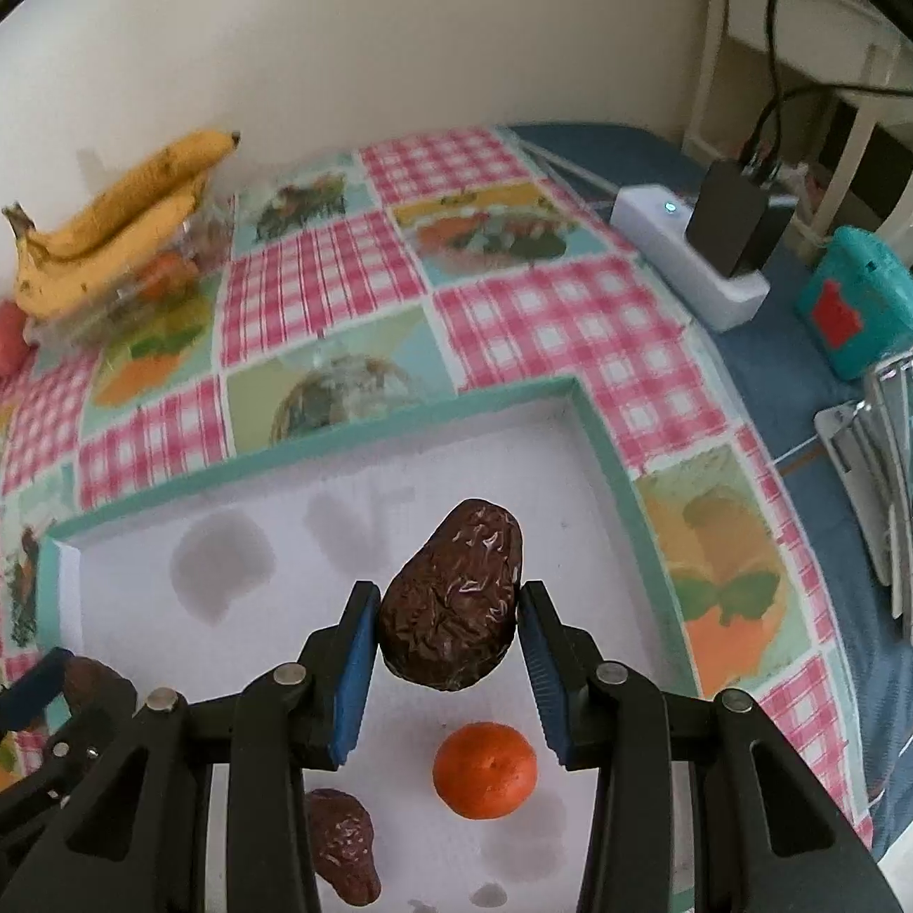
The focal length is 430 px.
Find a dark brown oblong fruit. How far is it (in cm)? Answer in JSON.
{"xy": [448, 609], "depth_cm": 10.5}
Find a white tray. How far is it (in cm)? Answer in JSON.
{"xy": [199, 590], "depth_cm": 17.3}
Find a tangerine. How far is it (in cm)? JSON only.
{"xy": [483, 772], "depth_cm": 11.5}
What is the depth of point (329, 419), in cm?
19.9
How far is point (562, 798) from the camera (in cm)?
13.1
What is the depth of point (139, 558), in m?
0.181
